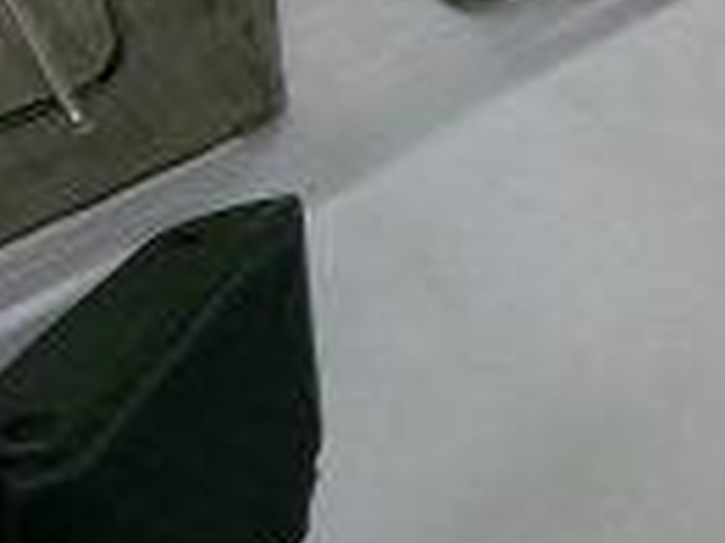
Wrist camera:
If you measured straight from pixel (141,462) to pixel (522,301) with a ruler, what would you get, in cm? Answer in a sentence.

The direct distance between pixel (141,462) and pixel (522,301) works out to 16.8cm.

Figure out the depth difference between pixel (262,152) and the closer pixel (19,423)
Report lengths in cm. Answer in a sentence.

The camera's distance to pixel (262,152) is greater than its distance to pixel (19,423) by 18.7cm.

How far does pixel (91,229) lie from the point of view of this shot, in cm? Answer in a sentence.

Looking through the camera, pixel (91,229) is about 25.1cm away.

